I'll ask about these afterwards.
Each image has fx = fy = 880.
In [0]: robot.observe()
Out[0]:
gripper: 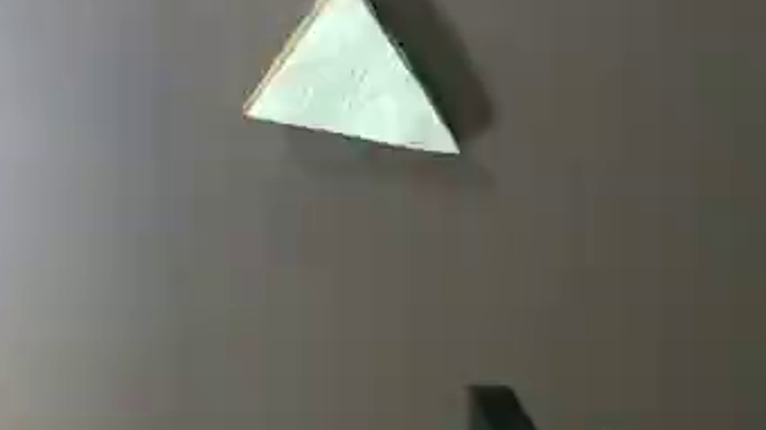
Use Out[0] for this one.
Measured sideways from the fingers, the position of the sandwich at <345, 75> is 61 mm to the right.
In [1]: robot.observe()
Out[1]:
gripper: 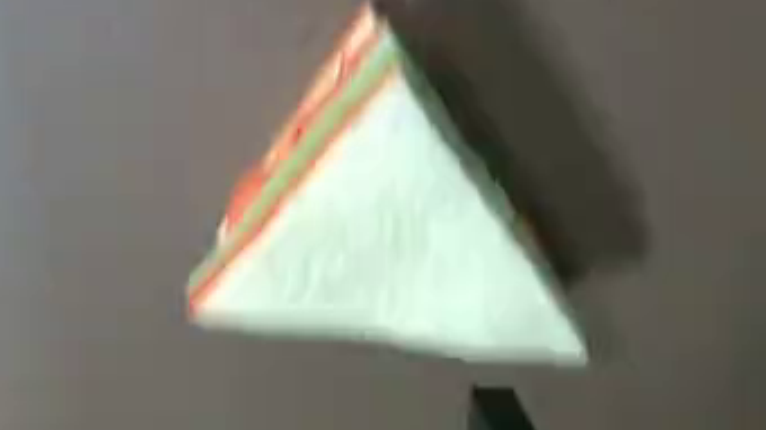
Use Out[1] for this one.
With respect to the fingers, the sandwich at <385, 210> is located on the right.
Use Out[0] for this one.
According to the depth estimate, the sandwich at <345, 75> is 581 mm from the camera.
